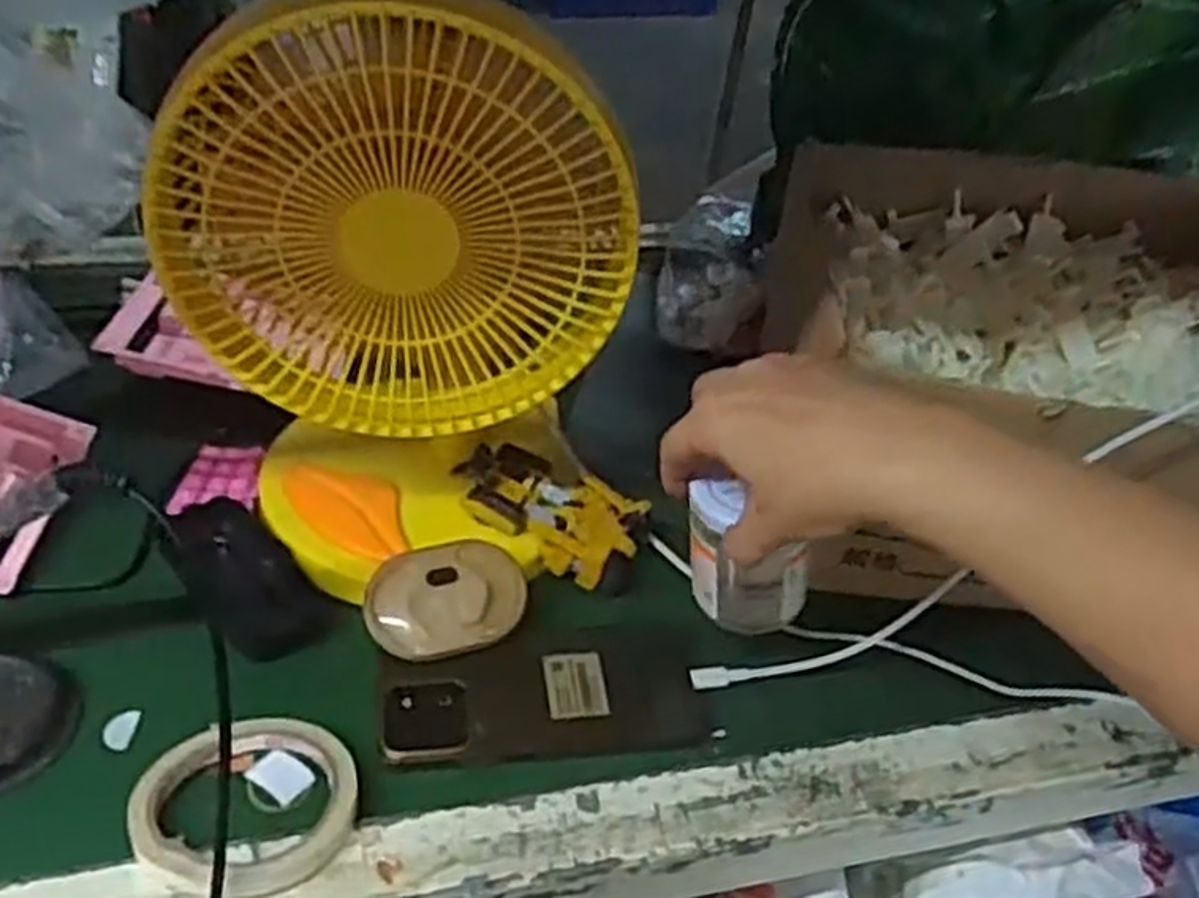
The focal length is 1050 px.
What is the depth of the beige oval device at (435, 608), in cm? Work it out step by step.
Edge pixels: (363, 619), (526, 582)
True size parallel to the image plane: about 9.2 cm
Apparent size = sqrt((526 - 363)^2 + (619 - 582)^2) = 167 px
Depth = focal length * true size / apparent size = 1050 * 9.2 / 167 = 57.8 cm
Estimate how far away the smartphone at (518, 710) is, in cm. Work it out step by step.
Edge pixels: (380, 718), (699, 695)
True size parallel to the image plane: about 17.0 cm
Apparent size = sqrt((699 - 380)^2 + (718 - 695)^2) = 320 px
Depth = focal length * true size / apparent size = 1050 * 17.0 / 320 = 55.8 cm
